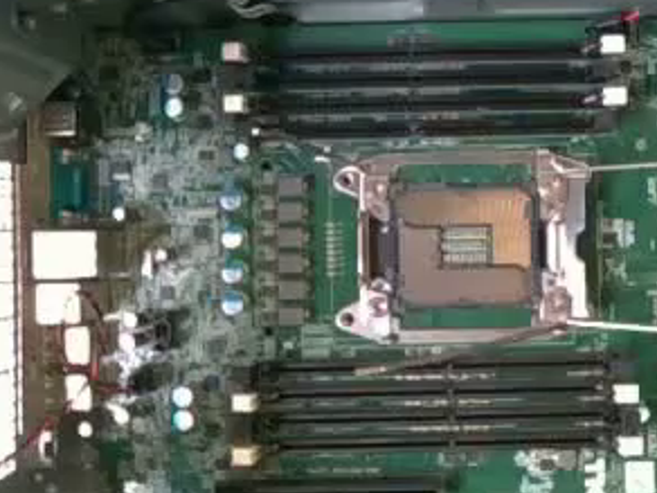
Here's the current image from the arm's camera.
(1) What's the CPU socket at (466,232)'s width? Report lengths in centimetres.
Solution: About 9 centimetres across.
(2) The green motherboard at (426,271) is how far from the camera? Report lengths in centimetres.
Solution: Roughly 36 centimetres from the viewpoint.
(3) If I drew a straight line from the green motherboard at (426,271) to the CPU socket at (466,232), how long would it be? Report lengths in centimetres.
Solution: Straight line: 2 centimetres.
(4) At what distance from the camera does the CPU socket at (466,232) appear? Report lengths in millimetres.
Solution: Its depth is about 358 millimetres.
